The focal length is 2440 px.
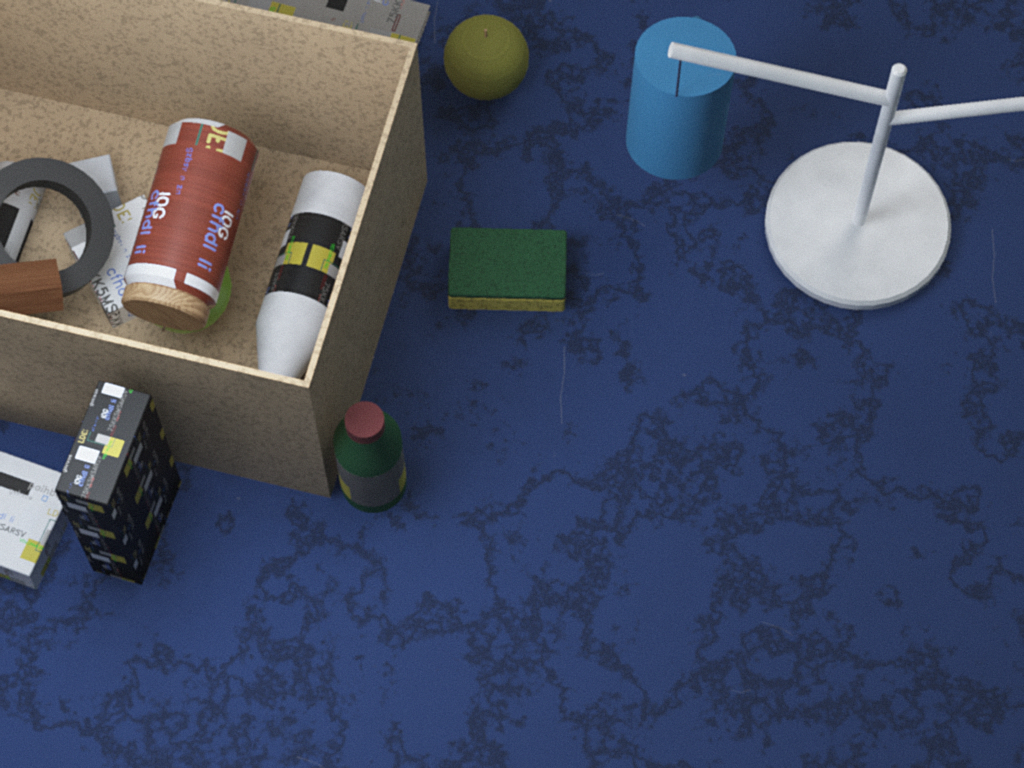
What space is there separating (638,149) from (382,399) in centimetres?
29.2

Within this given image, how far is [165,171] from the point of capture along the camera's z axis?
189.3 cm

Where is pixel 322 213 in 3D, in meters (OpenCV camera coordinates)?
(-0.155, -0.140, 2.003)

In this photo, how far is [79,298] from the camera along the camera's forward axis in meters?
2.039

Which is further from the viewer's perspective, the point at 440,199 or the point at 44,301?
the point at 440,199

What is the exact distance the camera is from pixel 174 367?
5.900ft

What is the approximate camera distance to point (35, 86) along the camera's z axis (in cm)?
210.2

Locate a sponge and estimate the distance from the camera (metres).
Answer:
(507, 269), 2.020 metres

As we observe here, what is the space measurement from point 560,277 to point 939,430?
1.097 feet

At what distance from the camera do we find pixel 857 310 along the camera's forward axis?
2035 mm

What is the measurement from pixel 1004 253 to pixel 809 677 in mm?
413

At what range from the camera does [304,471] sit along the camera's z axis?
1929mm

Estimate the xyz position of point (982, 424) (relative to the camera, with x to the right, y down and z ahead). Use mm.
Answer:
(384, 33, 1993)

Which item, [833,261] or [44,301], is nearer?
[44,301]

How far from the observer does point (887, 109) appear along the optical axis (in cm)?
187.6

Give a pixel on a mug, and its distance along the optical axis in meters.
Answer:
(687, 117), 1.910 meters

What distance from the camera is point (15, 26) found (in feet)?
6.608

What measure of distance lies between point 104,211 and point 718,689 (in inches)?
24.57
